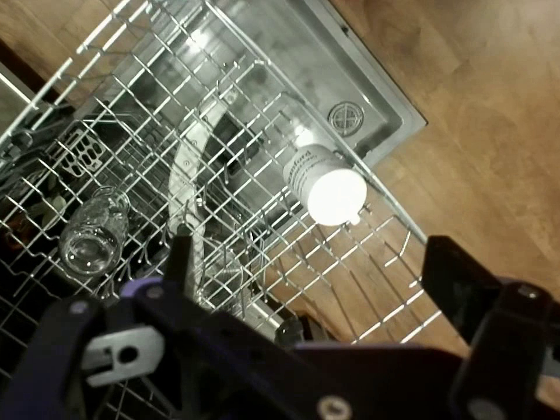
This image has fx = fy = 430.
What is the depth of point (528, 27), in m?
1.157
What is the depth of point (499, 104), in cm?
122.9
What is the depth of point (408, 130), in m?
1.038
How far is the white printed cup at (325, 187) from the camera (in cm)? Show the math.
Physical size ≈ 7.3 cm
Opposite edges: (305, 208), (346, 166)
Apparent size = sqrt((346 - 305)^2 + (208 - 166)^2) = 59 px
Depth = focal length * physical size / apparent size = 430 * 7.3 / 59 = 53.2 cm
